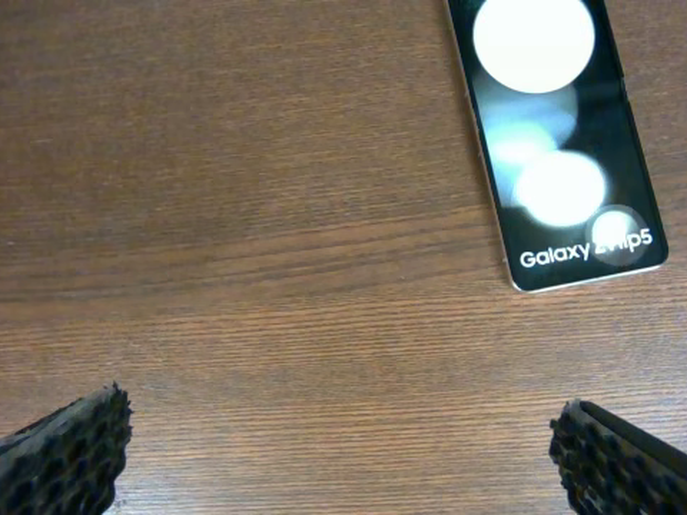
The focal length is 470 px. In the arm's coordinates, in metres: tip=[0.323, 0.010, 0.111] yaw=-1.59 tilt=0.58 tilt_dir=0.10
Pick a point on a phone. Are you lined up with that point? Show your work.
Phone: pixel (561, 152)
Where the gripper would land: (370, 362)
Offset right in the picture ≈ 0.088 m
Offset up in the picture ≈ 0.097 m
Picture right, in the arm's axes = (cos(yaw), sin(yaw)) = (cos(-1.59), sin(-1.59)) = (-0.019, -1.000)
Picture up, in the arm's axes = (-sin(yaw), cos(yaw)) = (1.000, -0.019)
Move = offset right × picture right + offset up × picture up = 0.088 × (-0.019, -1.000) + 0.097 × (1.000, -0.019) = (0.095, -0.090) m
Target = tip + move = (0.323, 0.010) + (0.095, -0.090) = (0.418, -0.080) m
Distance to move = √(0.095² + (-0.090)²) = 0.131 m
Lined up (within 0.02 m)? 0.131 ≥ 0.02, so no
